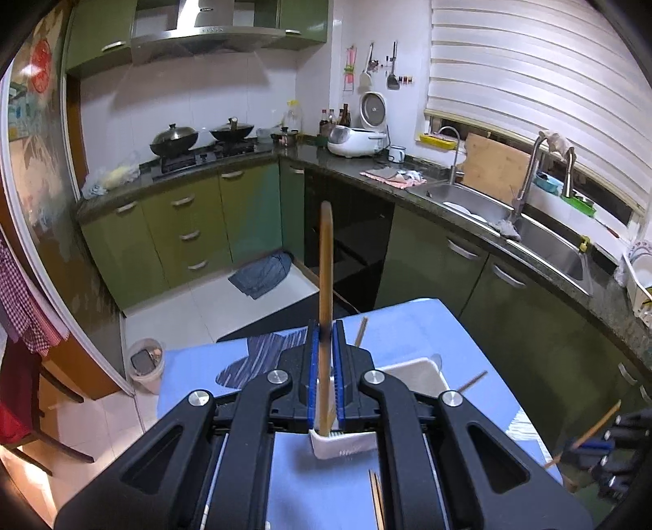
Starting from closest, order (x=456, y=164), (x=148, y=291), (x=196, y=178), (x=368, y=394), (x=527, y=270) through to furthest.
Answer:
1. (x=368, y=394)
2. (x=527, y=270)
3. (x=456, y=164)
4. (x=196, y=178)
5. (x=148, y=291)

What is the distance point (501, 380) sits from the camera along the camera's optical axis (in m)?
0.363

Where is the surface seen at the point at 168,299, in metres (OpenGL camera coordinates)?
(-1.061, -0.219, -1.475)

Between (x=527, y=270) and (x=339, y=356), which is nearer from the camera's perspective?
(x=339, y=356)

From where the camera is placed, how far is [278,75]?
158.8 centimetres

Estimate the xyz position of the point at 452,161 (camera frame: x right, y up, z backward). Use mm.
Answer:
(697, 571, -1141)

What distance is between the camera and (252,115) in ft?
5.470

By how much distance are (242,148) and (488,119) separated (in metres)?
1.479

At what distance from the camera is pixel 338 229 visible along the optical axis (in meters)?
1.261

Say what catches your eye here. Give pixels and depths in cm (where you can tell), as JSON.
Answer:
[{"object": "blue cloth", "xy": [263, 273], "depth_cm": 174.0}, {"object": "wooden chopstick", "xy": [326, 294]}, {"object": "white utensil holder", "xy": [420, 373], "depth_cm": 25.2}, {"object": "sink", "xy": [542, 245]}, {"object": "bin", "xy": [147, 365], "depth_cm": 90.1}]

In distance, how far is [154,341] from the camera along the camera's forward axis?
3.218 ft

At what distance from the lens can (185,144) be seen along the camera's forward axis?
119.6cm

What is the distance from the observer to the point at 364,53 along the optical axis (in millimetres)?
1209

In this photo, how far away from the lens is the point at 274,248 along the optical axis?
6.059 feet

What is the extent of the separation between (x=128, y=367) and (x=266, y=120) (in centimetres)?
195.9

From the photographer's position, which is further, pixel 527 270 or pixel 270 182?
pixel 270 182

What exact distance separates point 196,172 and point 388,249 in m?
1.074

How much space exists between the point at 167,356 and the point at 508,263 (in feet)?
2.987
